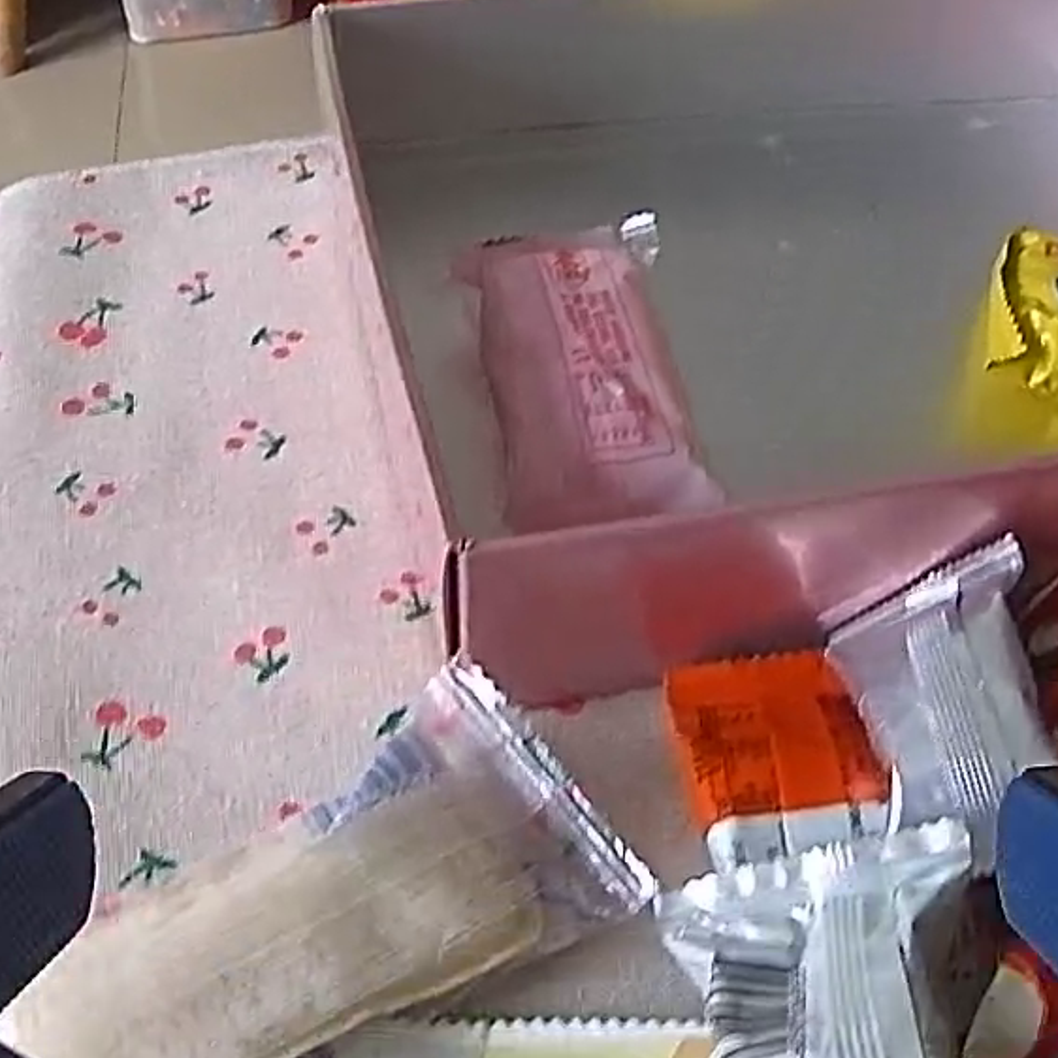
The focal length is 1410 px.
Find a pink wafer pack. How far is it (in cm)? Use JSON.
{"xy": [595, 383], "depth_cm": 26.9}
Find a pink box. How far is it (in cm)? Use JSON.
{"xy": [744, 567], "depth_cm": 23.4}
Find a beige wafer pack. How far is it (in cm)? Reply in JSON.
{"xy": [332, 947], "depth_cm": 19.7}
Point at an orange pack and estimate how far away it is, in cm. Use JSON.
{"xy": [774, 750], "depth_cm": 23.0}
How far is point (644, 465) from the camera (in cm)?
25.4
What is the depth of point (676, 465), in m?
0.255
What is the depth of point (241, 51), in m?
1.080
